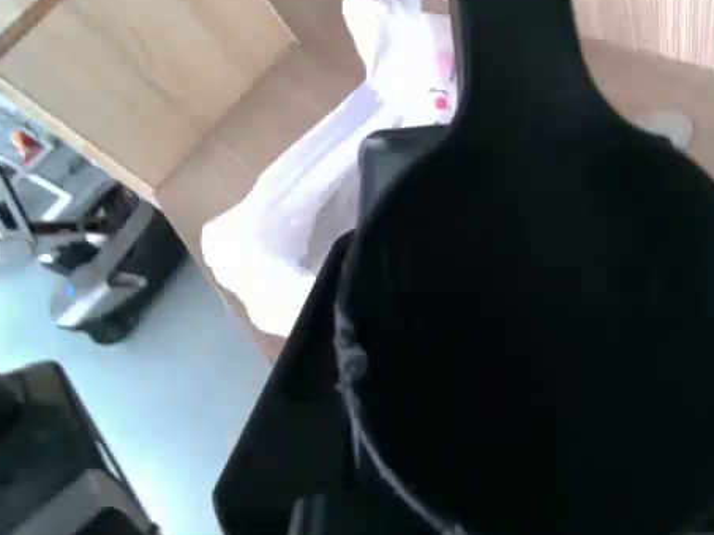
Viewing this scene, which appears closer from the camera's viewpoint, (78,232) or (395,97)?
(395,97)

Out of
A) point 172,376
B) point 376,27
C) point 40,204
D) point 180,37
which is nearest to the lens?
point 376,27

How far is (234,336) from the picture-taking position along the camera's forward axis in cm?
165.6

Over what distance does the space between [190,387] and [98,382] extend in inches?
17.14

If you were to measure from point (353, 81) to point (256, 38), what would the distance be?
7.74 inches

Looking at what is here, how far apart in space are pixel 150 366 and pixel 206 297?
0.938ft

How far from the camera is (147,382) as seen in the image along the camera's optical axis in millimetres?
1739

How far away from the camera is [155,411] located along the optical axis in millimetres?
1656

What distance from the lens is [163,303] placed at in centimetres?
190.5

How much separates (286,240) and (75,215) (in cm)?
177.2

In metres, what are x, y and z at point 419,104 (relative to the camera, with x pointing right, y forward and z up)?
(0.071, 0.577, 0.183)

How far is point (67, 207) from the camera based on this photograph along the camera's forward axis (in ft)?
6.98

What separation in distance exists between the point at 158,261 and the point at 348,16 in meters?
1.57

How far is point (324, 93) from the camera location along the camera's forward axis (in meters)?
0.74

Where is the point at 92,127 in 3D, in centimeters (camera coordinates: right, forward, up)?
(-36.9, 75.7, 19.8)

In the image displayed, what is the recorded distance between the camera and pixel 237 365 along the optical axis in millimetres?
1590

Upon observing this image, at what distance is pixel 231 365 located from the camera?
1.60 meters

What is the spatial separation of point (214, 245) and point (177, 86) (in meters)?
0.37

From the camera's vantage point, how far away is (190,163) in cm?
84.1

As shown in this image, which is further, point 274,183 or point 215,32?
point 215,32

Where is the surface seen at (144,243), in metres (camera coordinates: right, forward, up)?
(-0.727, 1.848, 0.082)

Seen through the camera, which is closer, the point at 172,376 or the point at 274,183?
the point at 274,183

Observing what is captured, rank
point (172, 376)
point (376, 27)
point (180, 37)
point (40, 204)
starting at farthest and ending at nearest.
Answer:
point (40, 204), point (172, 376), point (180, 37), point (376, 27)
